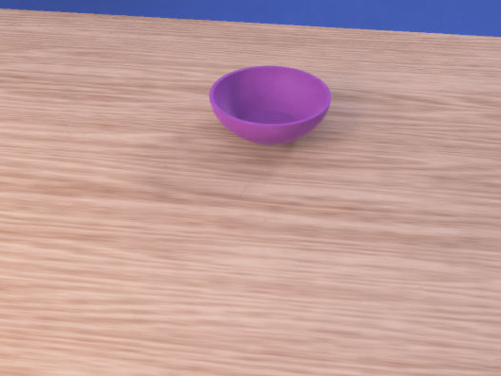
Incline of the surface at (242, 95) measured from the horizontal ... 50 deg
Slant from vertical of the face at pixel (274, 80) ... 26 deg
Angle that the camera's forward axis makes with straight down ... 53 deg
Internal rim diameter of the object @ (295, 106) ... 8.8cm
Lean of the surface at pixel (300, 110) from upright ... 49 deg
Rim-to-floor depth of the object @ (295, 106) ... 2.9cm
